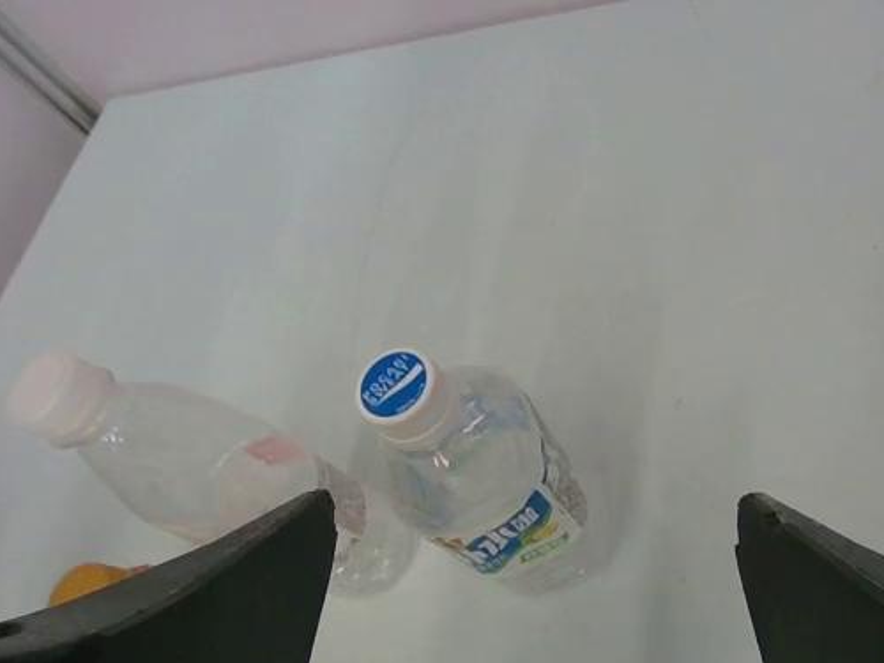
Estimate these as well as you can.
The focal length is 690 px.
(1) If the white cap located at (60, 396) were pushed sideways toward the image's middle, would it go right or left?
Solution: right
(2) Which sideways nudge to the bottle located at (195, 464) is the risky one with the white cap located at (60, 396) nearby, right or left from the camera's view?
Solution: left
